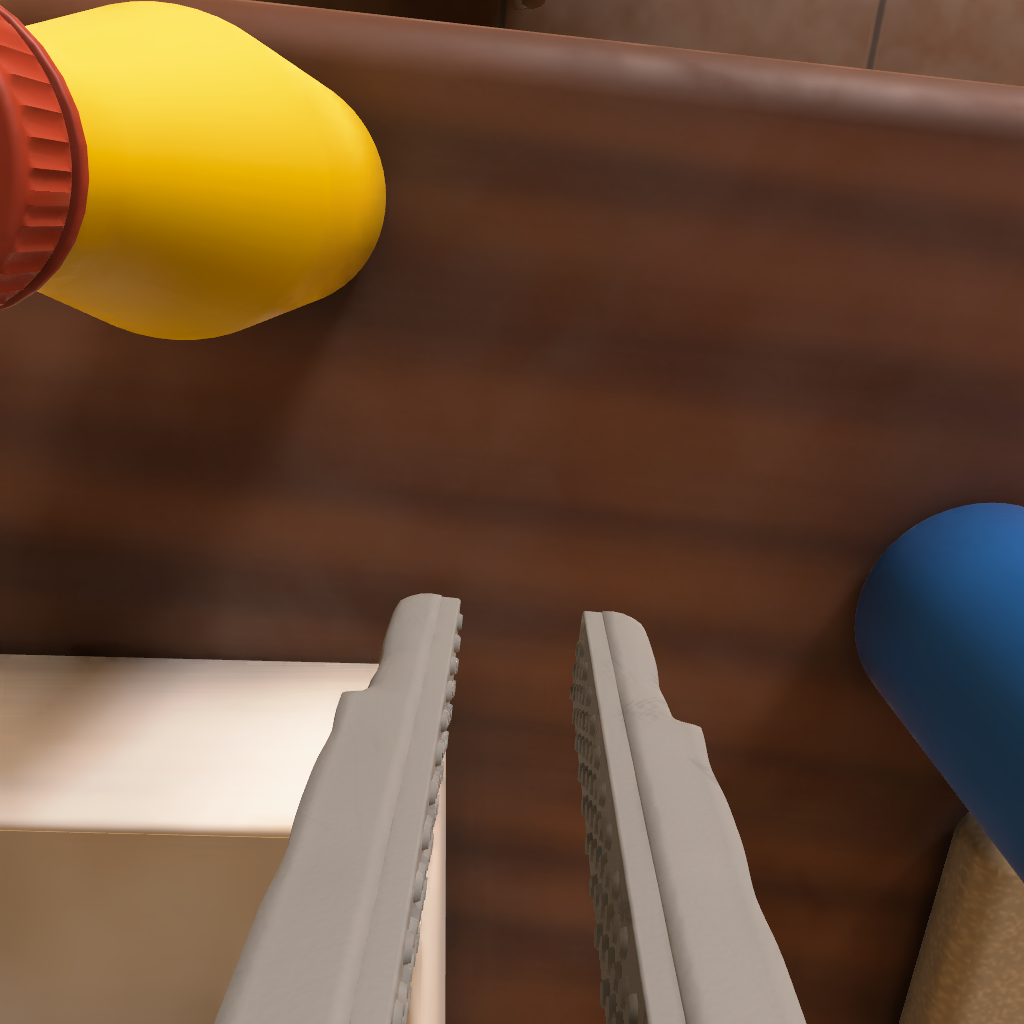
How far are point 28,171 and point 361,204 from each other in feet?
0.39

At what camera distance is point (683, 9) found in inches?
36.94

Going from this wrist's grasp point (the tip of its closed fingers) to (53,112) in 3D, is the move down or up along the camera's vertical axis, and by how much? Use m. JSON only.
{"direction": "up", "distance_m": 0.062}

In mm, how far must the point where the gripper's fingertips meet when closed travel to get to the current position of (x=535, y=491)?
97

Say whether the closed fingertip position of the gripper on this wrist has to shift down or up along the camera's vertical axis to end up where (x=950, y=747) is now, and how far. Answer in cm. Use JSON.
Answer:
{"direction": "down", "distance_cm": 2.8}

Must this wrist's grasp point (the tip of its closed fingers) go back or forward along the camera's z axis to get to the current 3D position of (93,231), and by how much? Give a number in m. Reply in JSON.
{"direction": "back", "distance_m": 0.057}

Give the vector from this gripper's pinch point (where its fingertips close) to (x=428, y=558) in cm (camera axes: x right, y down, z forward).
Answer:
(-2.5, -1.1, 9.9)

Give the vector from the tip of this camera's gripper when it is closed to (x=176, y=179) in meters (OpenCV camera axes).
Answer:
(-0.045, -0.068, -0.044)

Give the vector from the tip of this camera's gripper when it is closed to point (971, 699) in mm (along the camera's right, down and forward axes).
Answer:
(98, 16, 32)

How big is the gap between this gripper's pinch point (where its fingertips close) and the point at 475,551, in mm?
100

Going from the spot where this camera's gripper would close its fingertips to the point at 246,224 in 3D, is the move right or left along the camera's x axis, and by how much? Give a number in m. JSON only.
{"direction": "left", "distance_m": 0.041}

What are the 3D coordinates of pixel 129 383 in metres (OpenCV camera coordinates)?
(-0.103, -0.035, 0.251)

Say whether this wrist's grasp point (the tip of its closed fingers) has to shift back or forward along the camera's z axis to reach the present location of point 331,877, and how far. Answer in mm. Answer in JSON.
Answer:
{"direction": "back", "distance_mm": 75}

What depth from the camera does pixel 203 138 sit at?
128 millimetres

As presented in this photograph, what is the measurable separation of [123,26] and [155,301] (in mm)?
37

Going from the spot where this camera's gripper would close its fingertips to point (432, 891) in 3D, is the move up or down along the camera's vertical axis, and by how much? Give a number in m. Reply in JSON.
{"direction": "down", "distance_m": 0.075}

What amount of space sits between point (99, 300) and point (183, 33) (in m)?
0.04

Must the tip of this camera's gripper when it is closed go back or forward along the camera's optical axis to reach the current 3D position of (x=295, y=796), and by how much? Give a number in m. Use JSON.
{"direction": "forward", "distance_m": 0.042}

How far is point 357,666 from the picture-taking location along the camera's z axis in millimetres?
270

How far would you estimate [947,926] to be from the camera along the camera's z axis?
281mm
